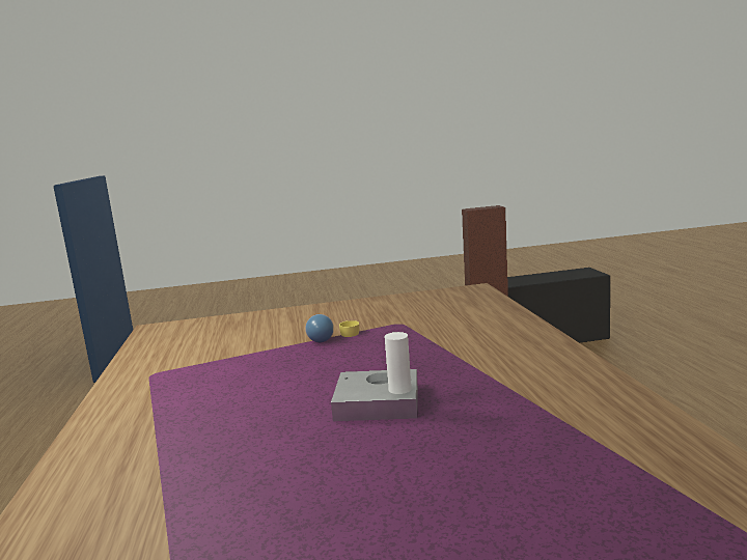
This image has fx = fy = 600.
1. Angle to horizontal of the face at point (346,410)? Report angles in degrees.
about 90°
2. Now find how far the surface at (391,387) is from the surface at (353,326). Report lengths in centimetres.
about 29.1 centimeters
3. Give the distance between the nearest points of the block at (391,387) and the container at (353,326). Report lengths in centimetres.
about 20.7 centimeters
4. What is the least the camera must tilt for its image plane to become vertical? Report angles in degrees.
about 14°
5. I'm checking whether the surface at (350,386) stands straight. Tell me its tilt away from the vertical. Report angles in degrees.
about 90°
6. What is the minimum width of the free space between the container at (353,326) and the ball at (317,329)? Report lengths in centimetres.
about 1.5 centimeters
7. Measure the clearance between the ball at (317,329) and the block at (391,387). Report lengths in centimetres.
about 17.8 centimeters
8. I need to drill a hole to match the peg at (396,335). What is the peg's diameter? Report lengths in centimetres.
about 2.7 centimeters
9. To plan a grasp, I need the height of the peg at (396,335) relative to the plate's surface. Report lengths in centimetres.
about 6.7 centimeters
